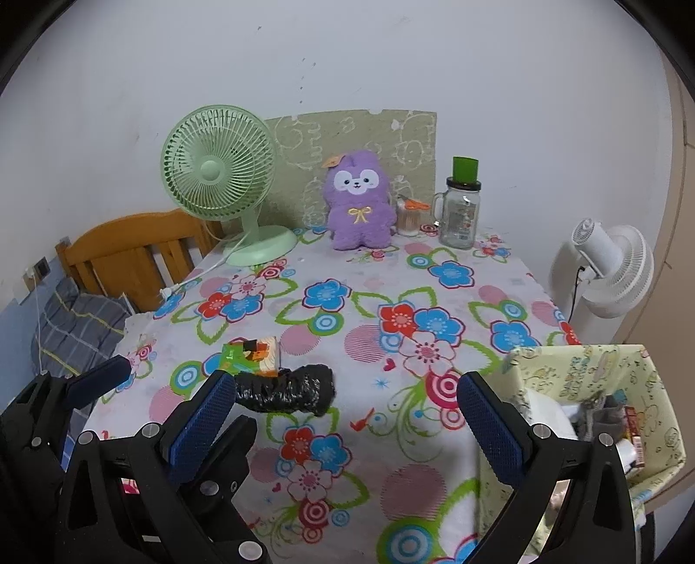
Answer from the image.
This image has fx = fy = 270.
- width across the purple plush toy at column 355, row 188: 4.8 in
